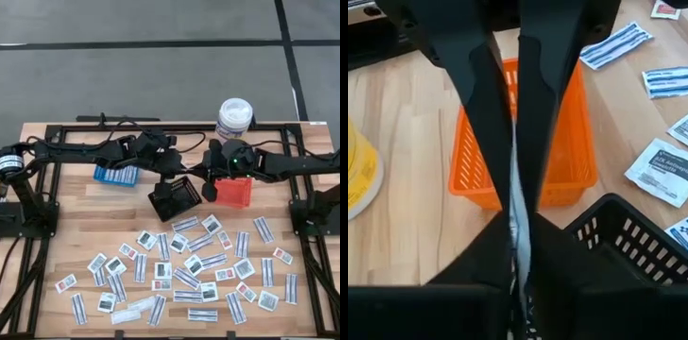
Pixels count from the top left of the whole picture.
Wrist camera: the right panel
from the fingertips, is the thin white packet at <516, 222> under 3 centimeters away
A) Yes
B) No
A
